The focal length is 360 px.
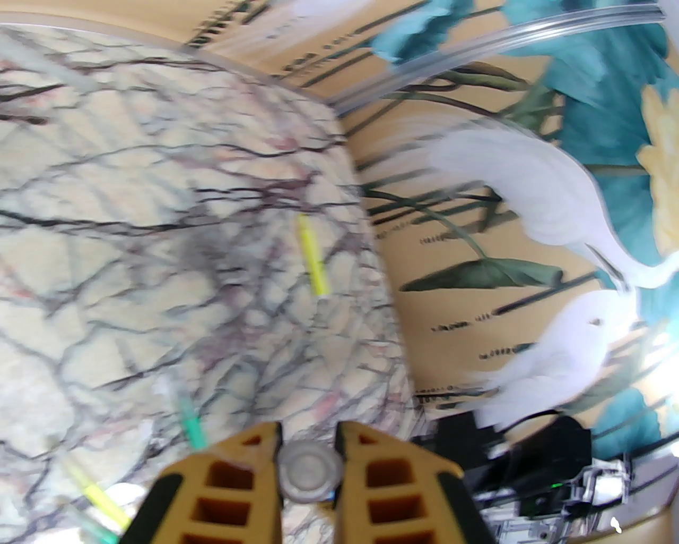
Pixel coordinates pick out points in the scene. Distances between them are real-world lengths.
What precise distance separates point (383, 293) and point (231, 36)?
0.532 meters

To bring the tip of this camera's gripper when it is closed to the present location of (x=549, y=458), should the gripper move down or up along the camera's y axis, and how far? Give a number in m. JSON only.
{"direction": "down", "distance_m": 0.098}

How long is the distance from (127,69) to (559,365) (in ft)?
2.940

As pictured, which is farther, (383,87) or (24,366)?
(383,87)

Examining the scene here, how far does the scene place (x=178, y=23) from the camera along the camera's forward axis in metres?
0.351

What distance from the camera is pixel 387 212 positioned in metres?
0.744

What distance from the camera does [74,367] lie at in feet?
0.689

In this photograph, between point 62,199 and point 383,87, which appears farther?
point 383,87

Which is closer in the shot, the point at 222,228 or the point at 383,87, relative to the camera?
the point at 222,228

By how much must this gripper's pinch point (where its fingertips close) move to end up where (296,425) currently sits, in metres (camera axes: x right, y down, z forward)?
(-0.009, 0.152, 0.301)

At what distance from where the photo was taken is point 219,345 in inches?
13.23

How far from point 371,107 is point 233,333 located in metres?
0.596

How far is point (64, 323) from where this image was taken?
0.213m

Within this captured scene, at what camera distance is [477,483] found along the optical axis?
22.9cm

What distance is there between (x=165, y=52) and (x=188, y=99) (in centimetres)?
7.6

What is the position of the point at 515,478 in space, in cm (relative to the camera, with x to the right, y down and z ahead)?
(16.5, 17.2, 19.8)

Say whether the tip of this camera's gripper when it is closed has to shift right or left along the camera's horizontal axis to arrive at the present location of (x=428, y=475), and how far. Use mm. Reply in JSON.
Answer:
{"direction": "right", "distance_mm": 30}

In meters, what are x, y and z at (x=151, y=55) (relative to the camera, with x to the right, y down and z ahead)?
(-0.184, -0.241, 0.330)

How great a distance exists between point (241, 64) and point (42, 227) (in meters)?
0.415

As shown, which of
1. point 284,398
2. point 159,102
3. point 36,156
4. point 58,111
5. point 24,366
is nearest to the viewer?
point 24,366

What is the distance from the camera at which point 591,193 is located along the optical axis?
508mm

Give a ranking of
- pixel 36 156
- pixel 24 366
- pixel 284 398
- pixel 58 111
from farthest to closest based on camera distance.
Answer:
pixel 284 398, pixel 58 111, pixel 36 156, pixel 24 366

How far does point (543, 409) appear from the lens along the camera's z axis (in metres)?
0.602

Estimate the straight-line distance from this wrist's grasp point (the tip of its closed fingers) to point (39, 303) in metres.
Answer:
0.219

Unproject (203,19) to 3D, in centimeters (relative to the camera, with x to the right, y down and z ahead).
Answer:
(-13.6, -31.3, 36.2)

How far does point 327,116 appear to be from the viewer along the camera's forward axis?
0.678 meters

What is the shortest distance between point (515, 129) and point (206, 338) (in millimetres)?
659
